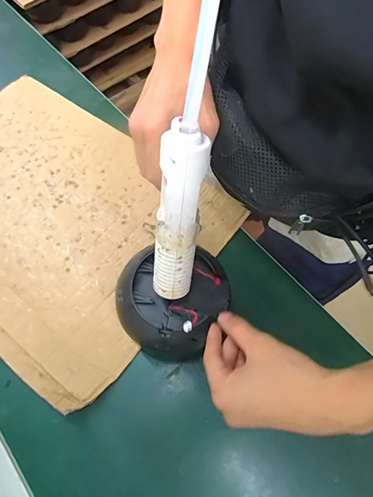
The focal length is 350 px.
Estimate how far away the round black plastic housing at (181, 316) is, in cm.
38.4
